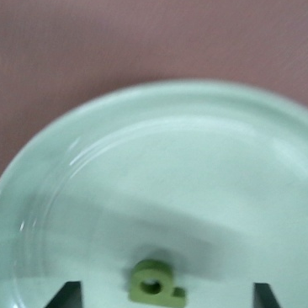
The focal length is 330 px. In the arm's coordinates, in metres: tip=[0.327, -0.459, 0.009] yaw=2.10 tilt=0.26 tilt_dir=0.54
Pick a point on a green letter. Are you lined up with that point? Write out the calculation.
Green letter: at (156, 282)
Where the gripper would land: (167, 296)
Offset right in the picture ≈ -0.007 m
Offset up in the picture ≈ 0.003 m
Picture right, in the arm's axes = (cos(yaw), sin(yaw)) = (cos(2.10), sin(2.10)) = (-0.505, 0.863)
Picture up, in the arm's axes = (-sin(yaw), cos(yaw)) = (-0.863, -0.505)
Move = offset right · picture right + offset up · picture up = -0.007 · (-0.505, 0.863) + 0.003 · (-0.863, -0.505) = (0.001, -0.008) m
Goal = tip + move = (0.327, -0.459) + (0.001, -0.008) = (0.328, -0.467) m
Length of the move = √(0.001² + (-0.008)²) = 0.008 m
Lined up (within 0.02 m)? 0.008 < 0.02, so yes
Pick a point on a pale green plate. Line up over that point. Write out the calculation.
Pale green plate: at (194, 160)
Where the gripper would land: (167, 296)
Offset right in the picture ≈ 0.014 m
Offset up in the picture ≈ 0.070 m
Picture right, in the arm's axes = (cos(yaw), sin(yaw)) = (cos(2.10), sin(2.10)) = (-0.505, 0.863)
Picture up, in the arm's axes = (-sin(yaw), cos(yaw)) = (-0.863, -0.505)
Move = offset right · picture right + offset up · picture up = 0.014 · (-0.505, 0.863) + 0.070 · (-0.863, -0.505) = (-0.067, -0.023) m
Goal = tip + move = (0.327, -0.459) + (-0.067, -0.023) = (0.260, -0.482) m
Length of the move = √((-0.067)² + (-0.023)²) = 0.071 m
Lined up before moving (within 0.02 m)? 0.071 ≥ 0.02, so no
